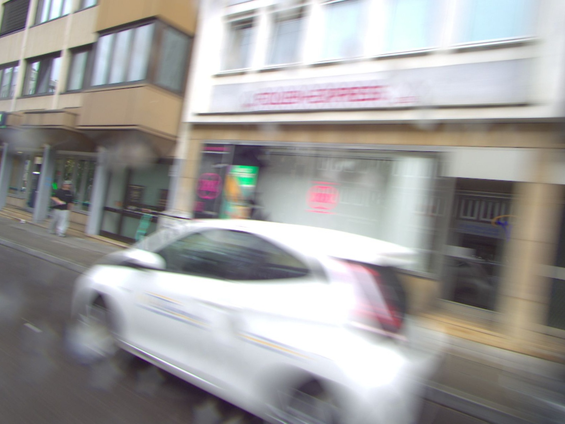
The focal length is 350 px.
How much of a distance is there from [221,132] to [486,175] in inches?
222

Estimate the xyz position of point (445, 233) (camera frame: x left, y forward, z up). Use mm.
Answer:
(-2717, 5653, -334)

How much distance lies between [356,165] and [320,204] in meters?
1.05

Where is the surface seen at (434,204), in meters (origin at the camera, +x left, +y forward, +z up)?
(-3.23, 7.21, 0.16)

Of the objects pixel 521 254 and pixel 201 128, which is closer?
pixel 521 254

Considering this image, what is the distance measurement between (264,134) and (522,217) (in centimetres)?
502

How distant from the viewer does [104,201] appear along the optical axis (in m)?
11.1

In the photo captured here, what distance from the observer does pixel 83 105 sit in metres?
9.96

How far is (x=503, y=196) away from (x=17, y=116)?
14.9m

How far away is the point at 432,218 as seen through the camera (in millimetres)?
7252

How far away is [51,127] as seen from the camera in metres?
10.9

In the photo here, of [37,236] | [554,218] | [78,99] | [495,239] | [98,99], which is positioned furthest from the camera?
[78,99]

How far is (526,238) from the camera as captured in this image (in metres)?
4.74

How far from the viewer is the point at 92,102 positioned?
9.75 m

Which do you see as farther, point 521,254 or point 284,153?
point 284,153

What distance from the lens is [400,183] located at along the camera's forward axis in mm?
5913

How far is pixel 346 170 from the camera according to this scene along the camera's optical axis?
6.80 m

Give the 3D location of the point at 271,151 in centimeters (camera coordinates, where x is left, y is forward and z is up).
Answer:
(25, 814, 135)

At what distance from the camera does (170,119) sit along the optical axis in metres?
8.94

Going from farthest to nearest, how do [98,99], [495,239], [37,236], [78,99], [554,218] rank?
[78,99] → [37,236] → [98,99] → [495,239] → [554,218]

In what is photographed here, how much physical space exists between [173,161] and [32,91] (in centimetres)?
1045

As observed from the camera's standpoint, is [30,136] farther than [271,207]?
Yes

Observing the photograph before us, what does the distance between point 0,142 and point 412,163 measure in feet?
55.9
